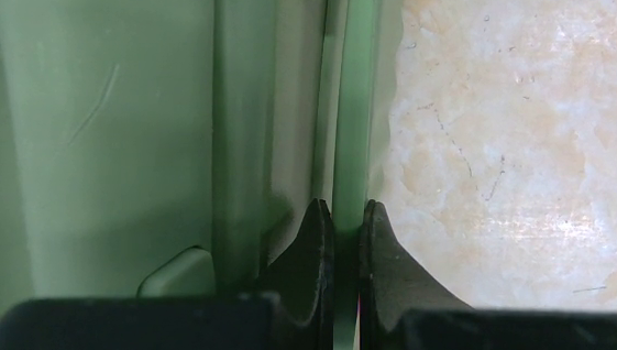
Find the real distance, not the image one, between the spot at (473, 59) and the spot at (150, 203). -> 23.6cm
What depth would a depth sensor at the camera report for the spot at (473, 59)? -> 27.4cm
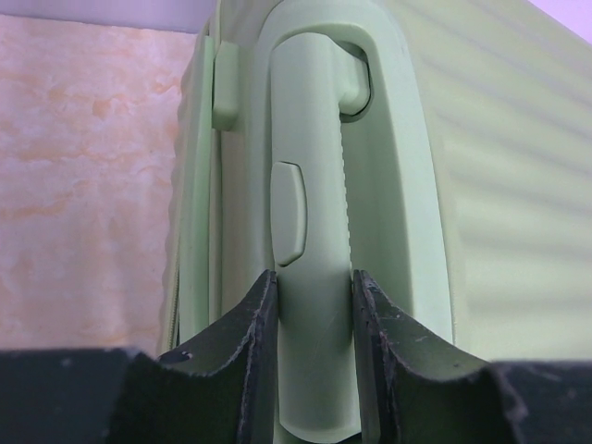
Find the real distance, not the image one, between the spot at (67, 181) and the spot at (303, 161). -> 31.2cm
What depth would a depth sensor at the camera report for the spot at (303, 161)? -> 14.3cm
